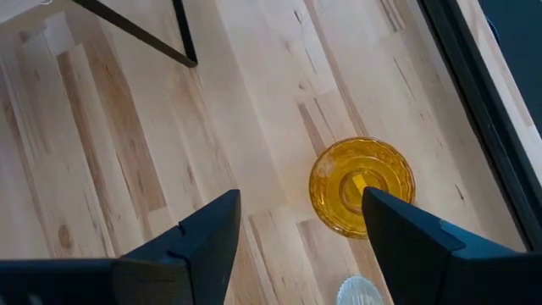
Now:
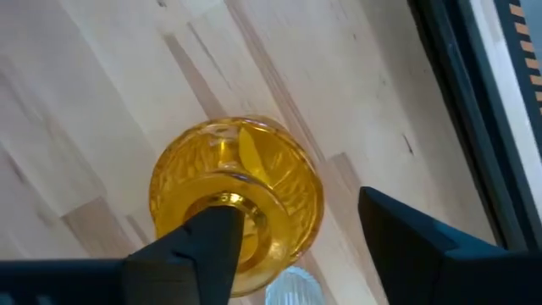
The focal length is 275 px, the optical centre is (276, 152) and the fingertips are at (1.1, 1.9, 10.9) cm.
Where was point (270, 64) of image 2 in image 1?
[362, 126]
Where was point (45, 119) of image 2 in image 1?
[216, 145]
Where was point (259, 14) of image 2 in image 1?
[358, 97]
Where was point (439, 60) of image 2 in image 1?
[482, 134]
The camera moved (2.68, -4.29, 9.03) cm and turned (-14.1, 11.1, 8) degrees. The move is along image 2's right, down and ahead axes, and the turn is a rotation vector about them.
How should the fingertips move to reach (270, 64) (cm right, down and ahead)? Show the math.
Match in image 1: (362, 126)
Lens distortion: small
Without the rotation = (362, 126) rotated by (14.1, -11.1, -8) degrees = (300, 49)
Parallax in x = 300 - 270 = 30 px
Pixels from centre = 300 - 276 = 24 px
Depth = (focal length * move right - pixels from centre * move ahead) / parallax = (275 * 2.68 - 24 * 9.03) / 30 = (737 - 216.72) / 30 = 520.28 / 30 = 17.3 cm
Right of the camera = (x - centre x) * depth / focal length = (270 - 276) * 17.3 / 275 = -0.4 cm
Down from the camera = (y - centre y) * depth / focal length = (64 - 152) * 17.3 / 275 = -5.5 cm
From the fingertips = (right, down, depth) - fingertips = (-0.4, -5.5, 17.3) - (1.1, 1.9, 10.9) = (-1.5, -7.4, 6.4) cm
Would the fingertips close on that exact spot? no
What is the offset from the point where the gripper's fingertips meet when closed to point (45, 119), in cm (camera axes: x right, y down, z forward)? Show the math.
Match in image 1: (216, 145)
Lens distortion: small
Without the rotation = (216, 145) rotated by (14.1, -11.1, -8) degrees = (148, 86)
Parallax in x = 148 - 45 = 103 px
Pixels from centre = 148 - 276 = -128 px
Depth = (focal length * move right - pixels from centre * move ahead) / parallax = (275 * 2.68 - (-128) * 9.03) / 103 = (737 - (-1155.84)) / 103 = 1892.84 / 103 = 18.4 cm
Right of the camera: about -15.7 cm
Down from the camera: about -2.2 cm
From the fingertips = (right, down, depth) - fingertips = (-15.7, -2.2, 18.4) - (1.1, 1.9, 10.9) = (-16.8, -4.1, 7.5) cm
Would the fingertips close on that exact spot? no
